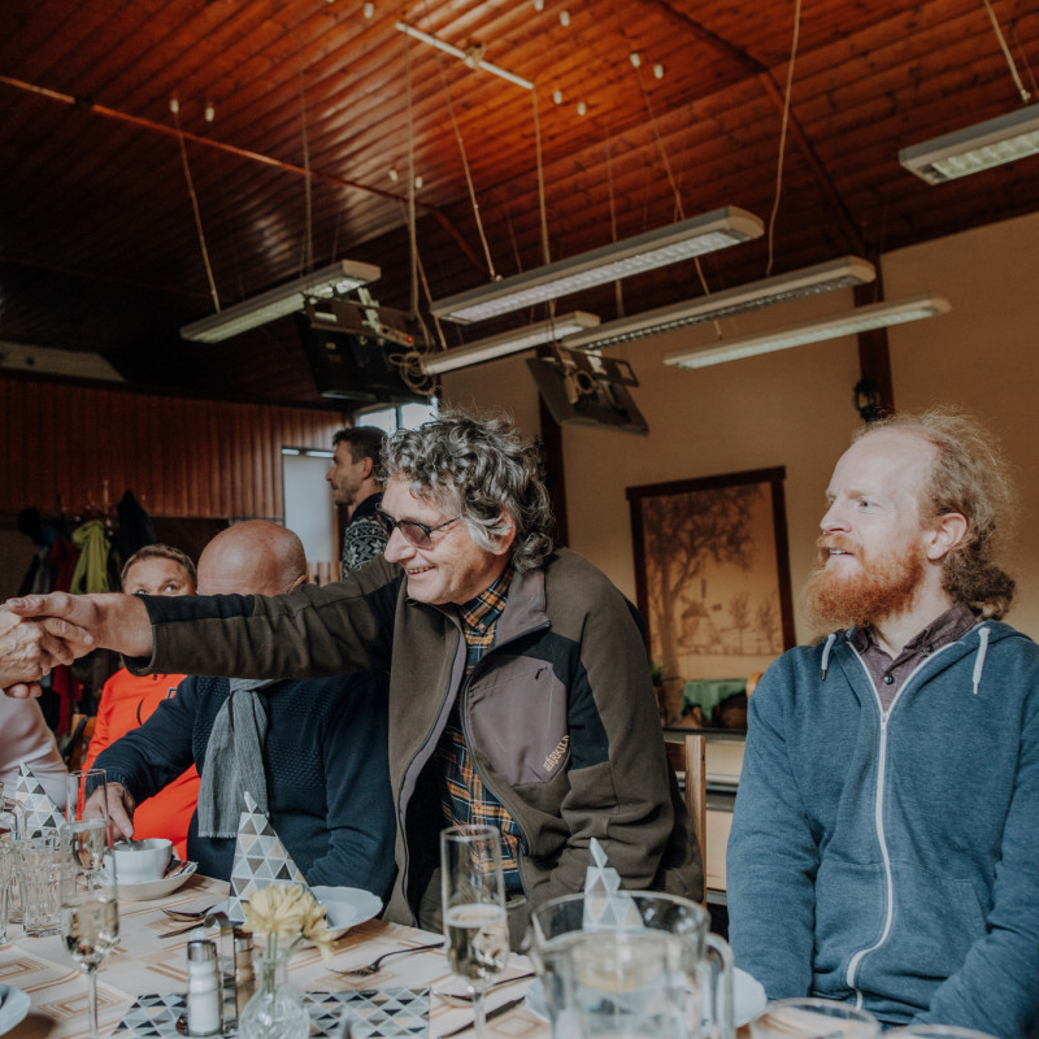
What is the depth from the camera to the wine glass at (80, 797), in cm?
177.0
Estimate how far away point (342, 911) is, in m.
1.586
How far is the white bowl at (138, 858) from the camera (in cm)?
184.2
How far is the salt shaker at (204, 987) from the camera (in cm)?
118.4
